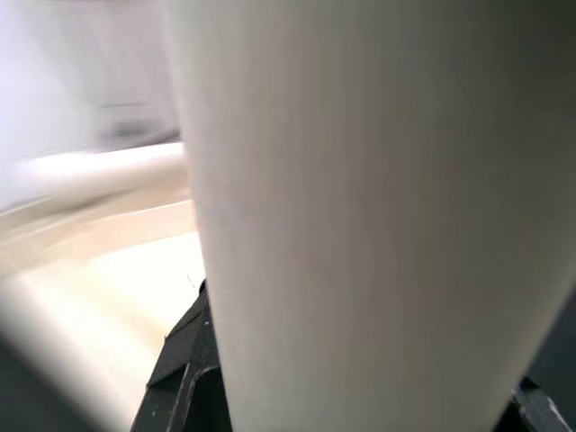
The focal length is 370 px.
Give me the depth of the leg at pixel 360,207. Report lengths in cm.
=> 5 centimetres
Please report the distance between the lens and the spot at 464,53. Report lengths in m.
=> 0.05 metres
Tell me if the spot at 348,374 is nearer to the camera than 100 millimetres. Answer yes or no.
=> yes
